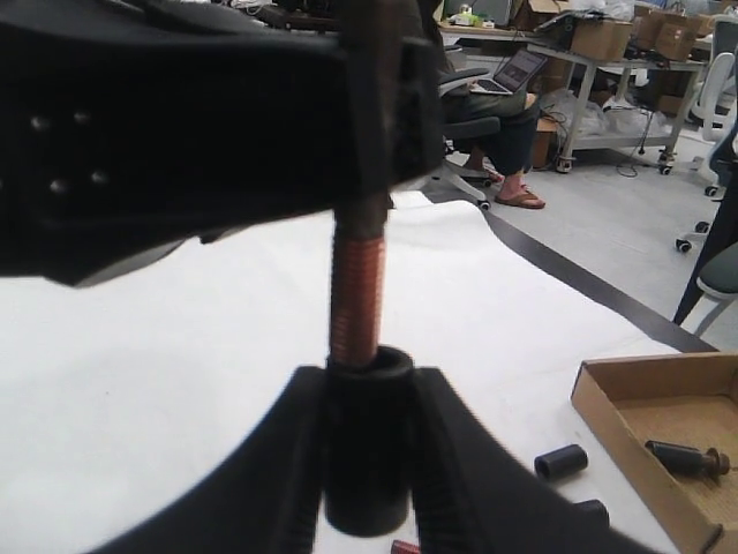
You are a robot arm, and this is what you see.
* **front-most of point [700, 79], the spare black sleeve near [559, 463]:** the spare black sleeve near [559, 463]
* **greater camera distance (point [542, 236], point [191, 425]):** point [542, 236]
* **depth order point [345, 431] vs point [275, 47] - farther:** point [345, 431]
